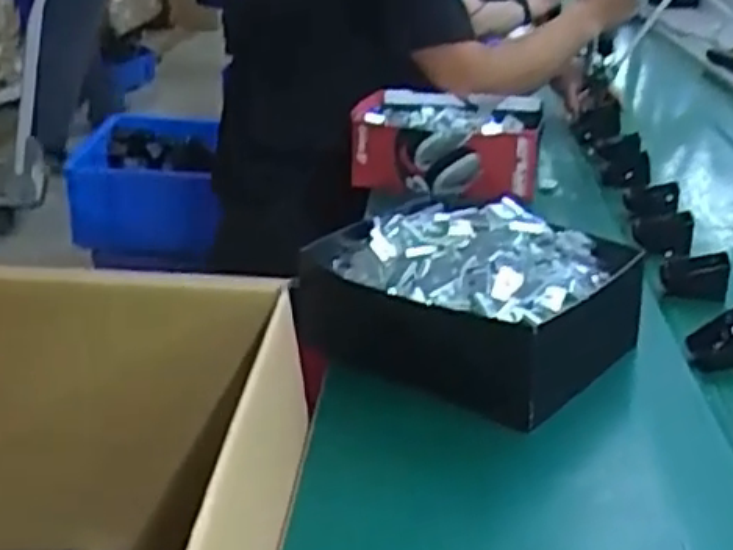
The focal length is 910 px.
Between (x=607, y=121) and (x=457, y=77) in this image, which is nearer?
(x=457, y=77)

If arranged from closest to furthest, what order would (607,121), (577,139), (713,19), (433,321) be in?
(433,321) → (577,139) → (607,121) → (713,19)

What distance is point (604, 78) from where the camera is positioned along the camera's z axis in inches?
60.83

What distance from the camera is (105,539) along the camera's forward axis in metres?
0.75

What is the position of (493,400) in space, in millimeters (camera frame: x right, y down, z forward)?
(92, 91, 660)

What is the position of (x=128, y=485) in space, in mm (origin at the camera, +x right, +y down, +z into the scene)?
(-186, 165, 727)

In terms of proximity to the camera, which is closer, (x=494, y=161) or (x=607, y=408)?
(x=607, y=408)

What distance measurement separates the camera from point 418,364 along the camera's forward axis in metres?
0.68

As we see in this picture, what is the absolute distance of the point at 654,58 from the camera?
9.099 ft

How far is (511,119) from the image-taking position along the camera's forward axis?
1.29 meters

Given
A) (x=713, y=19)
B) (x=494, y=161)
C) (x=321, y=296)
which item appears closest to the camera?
(x=321, y=296)

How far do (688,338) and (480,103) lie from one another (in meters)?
0.62

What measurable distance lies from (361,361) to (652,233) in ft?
1.60

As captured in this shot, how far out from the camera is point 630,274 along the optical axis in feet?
2.40

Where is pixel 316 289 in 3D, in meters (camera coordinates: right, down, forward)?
(-0.040, 0.012, 0.736)

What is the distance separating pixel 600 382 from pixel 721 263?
0.27 m

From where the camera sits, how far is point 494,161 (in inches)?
45.01

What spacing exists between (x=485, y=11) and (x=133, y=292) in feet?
5.47

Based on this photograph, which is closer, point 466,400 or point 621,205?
point 466,400

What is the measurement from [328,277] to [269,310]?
0.09 metres

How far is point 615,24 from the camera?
1.44 metres

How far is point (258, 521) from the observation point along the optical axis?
0.64m

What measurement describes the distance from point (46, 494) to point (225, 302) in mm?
237
